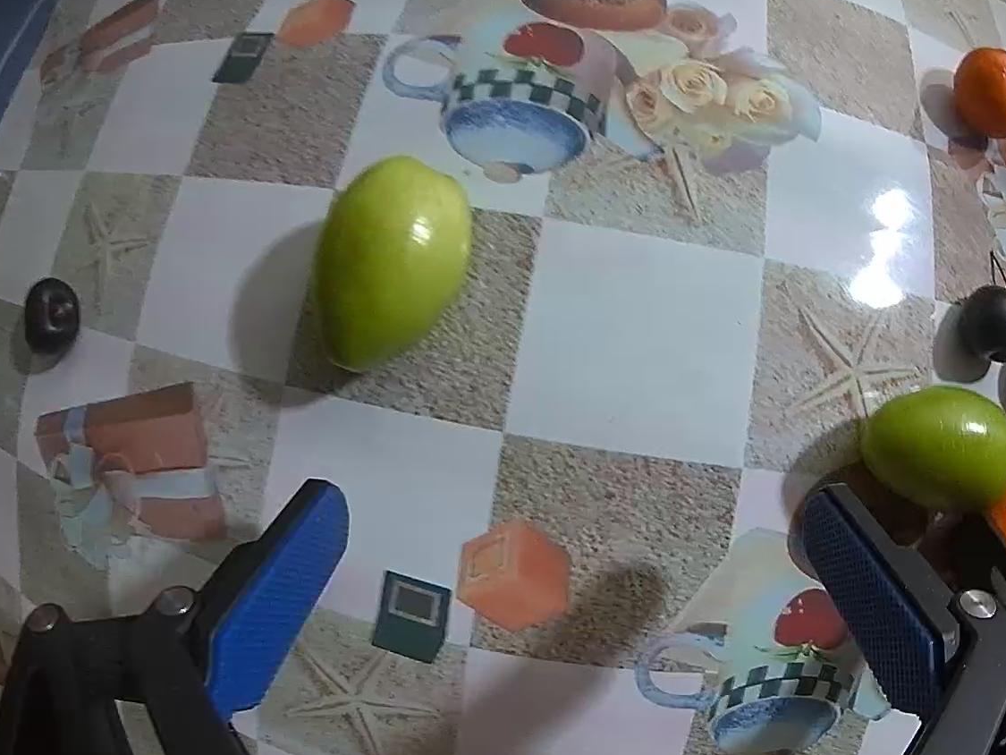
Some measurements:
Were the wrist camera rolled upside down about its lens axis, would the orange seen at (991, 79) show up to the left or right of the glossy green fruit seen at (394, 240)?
Left.
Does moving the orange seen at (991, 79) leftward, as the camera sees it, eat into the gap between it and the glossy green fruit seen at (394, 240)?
Yes.
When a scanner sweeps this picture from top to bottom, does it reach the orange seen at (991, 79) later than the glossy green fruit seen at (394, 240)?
No.
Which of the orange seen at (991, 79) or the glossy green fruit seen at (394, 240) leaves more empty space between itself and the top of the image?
The glossy green fruit.
